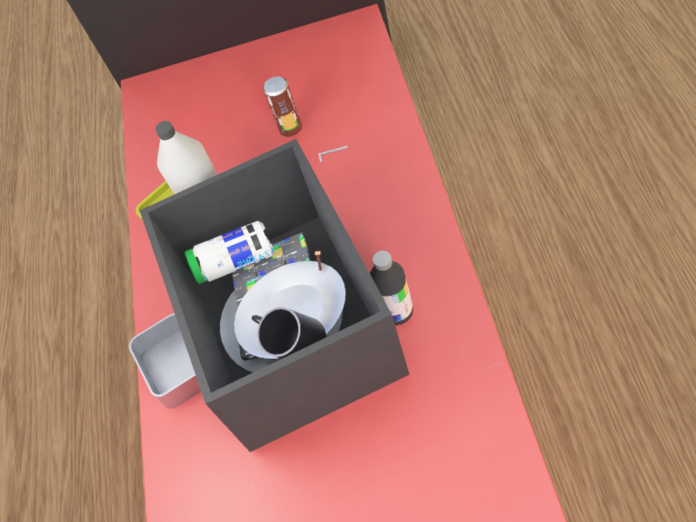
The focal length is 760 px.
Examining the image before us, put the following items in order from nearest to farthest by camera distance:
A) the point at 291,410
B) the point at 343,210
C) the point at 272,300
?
the point at 291,410 < the point at 272,300 < the point at 343,210

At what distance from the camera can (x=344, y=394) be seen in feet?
4.150

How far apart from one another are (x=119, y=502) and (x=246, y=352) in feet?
3.794

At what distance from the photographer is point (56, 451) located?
91.17 inches

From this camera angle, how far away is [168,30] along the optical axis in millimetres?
1769

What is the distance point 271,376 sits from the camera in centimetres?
112.0

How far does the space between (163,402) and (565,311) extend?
1328 millimetres

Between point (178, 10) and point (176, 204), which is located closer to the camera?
point (176, 204)

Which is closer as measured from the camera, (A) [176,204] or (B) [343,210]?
(A) [176,204]

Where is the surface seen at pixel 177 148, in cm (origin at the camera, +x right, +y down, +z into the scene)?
(-29.2, -19.3, 131.2)

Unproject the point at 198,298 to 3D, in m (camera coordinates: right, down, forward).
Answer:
(-0.281, 0.071, 1.441)

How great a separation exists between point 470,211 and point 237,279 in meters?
1.274

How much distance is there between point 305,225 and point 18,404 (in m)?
1.428

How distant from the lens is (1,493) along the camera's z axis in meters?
2.275

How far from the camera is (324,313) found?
125.9 cm

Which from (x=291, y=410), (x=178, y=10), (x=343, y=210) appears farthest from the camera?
(x=178, y=10)

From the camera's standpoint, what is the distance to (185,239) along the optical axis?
4.630 ft

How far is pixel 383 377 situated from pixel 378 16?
36.89 inches

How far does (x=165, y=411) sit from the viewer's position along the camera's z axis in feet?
4.453

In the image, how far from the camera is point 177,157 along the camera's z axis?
131.8cm

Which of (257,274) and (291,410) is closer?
(291,410)

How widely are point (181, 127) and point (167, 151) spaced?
438 mm

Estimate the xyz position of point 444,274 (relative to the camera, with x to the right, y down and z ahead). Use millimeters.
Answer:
(176, 25, 1399)
